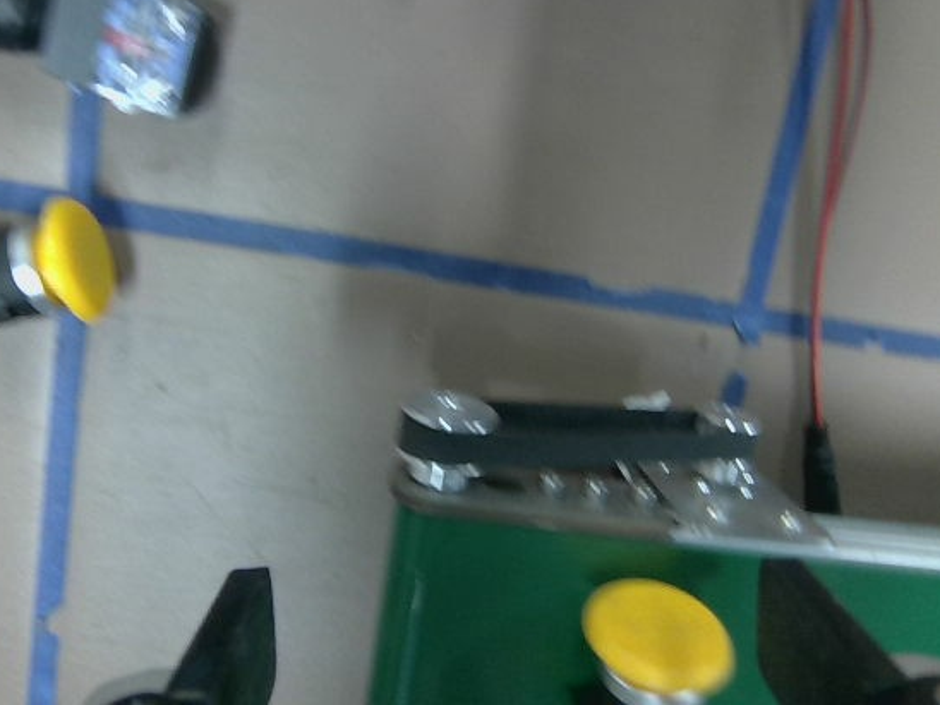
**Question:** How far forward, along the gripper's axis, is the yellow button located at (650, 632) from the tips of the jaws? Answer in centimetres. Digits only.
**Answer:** 6.0

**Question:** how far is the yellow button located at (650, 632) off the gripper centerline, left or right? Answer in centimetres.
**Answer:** right: 4.5

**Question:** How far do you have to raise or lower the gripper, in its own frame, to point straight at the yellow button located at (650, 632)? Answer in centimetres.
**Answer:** down: 4.4

